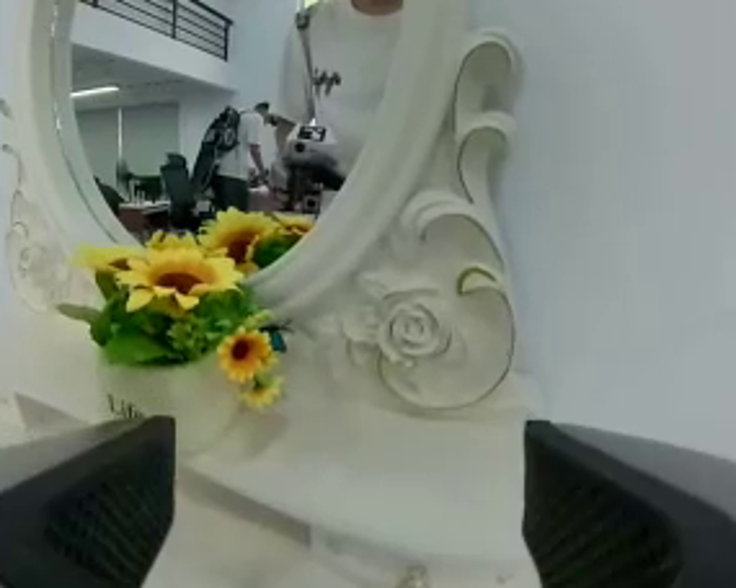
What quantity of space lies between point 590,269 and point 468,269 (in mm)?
104

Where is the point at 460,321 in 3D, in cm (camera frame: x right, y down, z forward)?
(7.7, 2.3, 32.1)

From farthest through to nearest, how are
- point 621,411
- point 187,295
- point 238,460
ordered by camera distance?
point 621,411 > point 238,460 > point 187,295

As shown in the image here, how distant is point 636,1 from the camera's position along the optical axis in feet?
0.747

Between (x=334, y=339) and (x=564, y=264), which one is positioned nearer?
(x=564, y=264)

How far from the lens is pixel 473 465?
12.13 inches

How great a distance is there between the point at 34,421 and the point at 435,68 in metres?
0.574

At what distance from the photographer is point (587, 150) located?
274mm

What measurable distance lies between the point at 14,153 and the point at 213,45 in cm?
335.3

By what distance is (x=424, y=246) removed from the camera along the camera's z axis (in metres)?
0.307

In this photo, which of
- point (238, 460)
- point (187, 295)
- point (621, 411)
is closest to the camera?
point (187, 295)

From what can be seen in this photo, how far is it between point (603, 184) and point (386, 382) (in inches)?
9.77

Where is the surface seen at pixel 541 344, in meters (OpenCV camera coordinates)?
(0.149, 0.046, 0.327)

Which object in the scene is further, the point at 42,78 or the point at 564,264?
the point at 42,78

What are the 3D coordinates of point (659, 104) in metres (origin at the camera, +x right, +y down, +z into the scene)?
(0.240, -0.144, 0.252)

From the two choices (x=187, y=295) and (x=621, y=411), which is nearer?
(x=187, y=295)

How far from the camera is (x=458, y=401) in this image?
0.344 m

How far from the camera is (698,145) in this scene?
256mm

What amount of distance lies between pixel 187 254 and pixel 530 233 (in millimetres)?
278

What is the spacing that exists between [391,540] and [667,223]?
0.319 metres

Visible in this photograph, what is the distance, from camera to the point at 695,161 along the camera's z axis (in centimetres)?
26.0

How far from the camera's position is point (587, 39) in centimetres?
24.7

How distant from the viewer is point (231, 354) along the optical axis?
0.224m
